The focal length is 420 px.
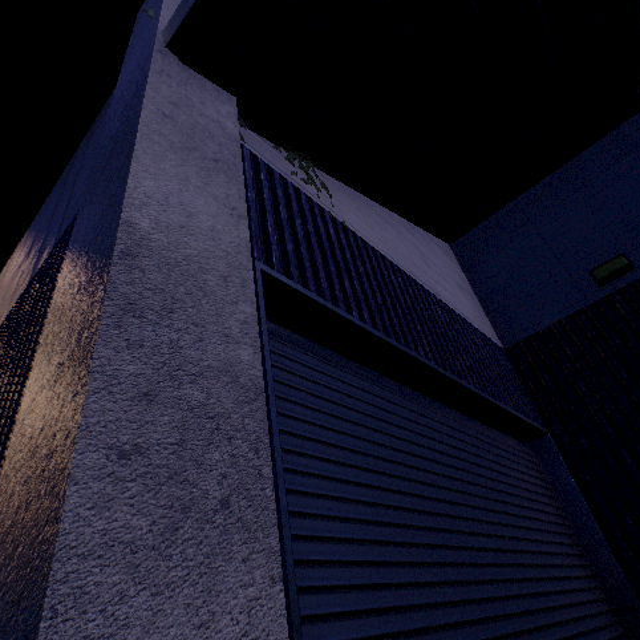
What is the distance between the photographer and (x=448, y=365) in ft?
14.3

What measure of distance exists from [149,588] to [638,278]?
7.00 m

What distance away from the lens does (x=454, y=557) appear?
288 cm

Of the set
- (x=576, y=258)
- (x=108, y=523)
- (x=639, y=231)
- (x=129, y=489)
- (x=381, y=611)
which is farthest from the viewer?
(x=576, y=258)

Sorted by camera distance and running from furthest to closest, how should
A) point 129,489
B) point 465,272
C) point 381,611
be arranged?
1. point 465,272
2. point 381,611
3. point 129,489

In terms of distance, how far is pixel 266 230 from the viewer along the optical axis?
2990 millimetres

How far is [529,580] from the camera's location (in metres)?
3.52

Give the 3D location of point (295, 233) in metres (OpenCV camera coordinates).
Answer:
(-0.20, -0.69, 3.34)

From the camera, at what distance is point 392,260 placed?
492 cm

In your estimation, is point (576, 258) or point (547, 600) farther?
point (576, 258)

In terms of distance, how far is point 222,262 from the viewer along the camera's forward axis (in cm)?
203

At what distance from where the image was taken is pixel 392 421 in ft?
10.7

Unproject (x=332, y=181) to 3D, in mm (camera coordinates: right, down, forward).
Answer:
(141, -1592, 4873)

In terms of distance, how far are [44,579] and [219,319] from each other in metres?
1.06

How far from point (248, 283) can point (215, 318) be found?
38cm

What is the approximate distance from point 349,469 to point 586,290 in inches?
218

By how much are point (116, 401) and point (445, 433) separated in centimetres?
324

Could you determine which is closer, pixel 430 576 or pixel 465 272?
pixel 430 576

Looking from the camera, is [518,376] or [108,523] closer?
[108,523]

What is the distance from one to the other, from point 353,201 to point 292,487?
377 centimetres

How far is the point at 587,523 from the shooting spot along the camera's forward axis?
5043mm

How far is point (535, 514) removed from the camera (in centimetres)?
446

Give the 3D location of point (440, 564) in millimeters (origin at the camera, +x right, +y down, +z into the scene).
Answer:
(757, 1545, 2703)
